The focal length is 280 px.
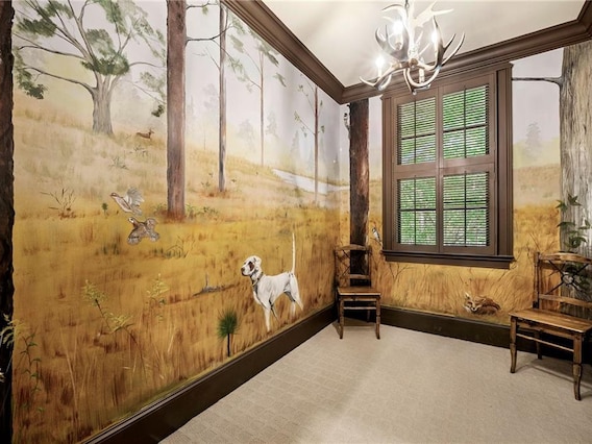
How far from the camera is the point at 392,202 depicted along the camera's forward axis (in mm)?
3360

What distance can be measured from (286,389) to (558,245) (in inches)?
110

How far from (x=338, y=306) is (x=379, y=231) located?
3.65ft

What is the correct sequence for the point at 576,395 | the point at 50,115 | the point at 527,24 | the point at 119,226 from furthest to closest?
the point at 527,24 → the point at 576,395 → the point at 119,226 → the point at 50,115

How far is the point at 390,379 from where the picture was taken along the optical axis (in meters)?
2.20

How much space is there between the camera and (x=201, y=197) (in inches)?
75.3

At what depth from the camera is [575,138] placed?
7.91 feet

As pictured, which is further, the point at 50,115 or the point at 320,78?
the point at 320,78

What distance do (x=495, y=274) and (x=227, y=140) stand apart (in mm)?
2915

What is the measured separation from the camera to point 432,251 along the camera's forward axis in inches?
122

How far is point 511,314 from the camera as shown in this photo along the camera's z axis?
2.27 m

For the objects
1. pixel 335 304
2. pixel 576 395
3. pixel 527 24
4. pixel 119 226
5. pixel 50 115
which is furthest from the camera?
pixel 335 304

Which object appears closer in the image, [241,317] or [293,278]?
[241,317]

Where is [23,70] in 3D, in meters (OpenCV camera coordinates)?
(-1.11, -0.62, 1.19)

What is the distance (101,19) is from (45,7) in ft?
0.76

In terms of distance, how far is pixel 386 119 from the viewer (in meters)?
3.38

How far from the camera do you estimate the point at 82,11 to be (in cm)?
137

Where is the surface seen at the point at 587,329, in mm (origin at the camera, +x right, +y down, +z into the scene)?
(2043, 755, 1856)

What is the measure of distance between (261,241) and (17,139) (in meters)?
1.58

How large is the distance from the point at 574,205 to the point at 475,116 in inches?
48.9

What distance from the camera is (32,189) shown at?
1221 millimetres

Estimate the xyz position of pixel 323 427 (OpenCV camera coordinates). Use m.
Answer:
(0.17, 1.27, 1.71)
